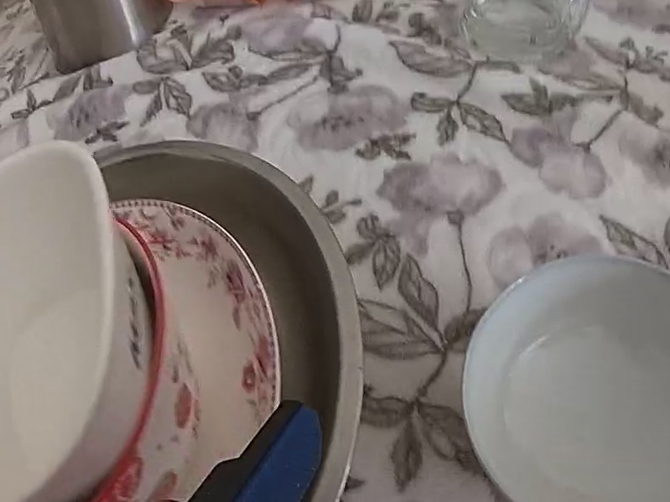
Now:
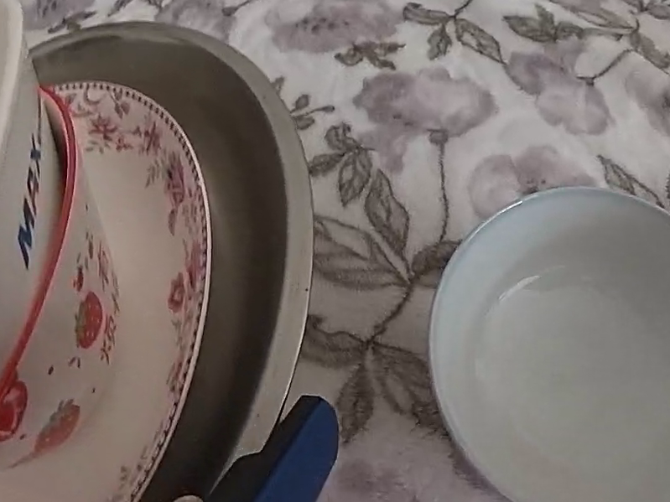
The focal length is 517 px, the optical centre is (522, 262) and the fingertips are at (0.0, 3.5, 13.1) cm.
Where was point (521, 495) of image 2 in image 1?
out of view
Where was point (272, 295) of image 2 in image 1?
[332, 375]
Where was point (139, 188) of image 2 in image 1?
[202, 289]
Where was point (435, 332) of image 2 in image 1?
[467, 389]
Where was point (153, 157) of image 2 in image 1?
[211, 263]
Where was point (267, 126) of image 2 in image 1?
[308, 231]
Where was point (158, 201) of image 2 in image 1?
[221, 300]
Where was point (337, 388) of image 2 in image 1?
[390, 443]
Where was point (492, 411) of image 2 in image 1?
[523, 452]
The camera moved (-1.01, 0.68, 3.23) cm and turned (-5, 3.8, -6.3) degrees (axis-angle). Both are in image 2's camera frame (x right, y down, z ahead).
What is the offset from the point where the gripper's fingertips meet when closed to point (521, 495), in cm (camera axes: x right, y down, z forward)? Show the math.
In image 1: out of view, so can't triangulate
Depth by eye: about 12.7 cm
Right of the camera: about 0.0 cm
Down from the camera: about 6.2 cm
Offset = (right, down, depth) - fingertips = (0.0, 6.2, 12.7) - (0.0, 3.5, 13.1) = (0.0, 2.7, -0.4) cm
If I closed now, would that point be between the fingertips? no
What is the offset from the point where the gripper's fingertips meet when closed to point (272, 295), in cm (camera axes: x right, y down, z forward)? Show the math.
In image 1: (332, 375)
Lens distortion: too large to triangulate
Depth by eye: about 12.4 cm
Right of the camera: about -6.6 cm
Down from the camera: about 0.9 cm
Offset = (right, down, depth) - fingertips = (-6.6, 0.9, 12.4) - (0.0, 3.5, 13.1) = (-6.6, -2.6, -0.7) cm
If I closed now, would that point be between the fingertips? no
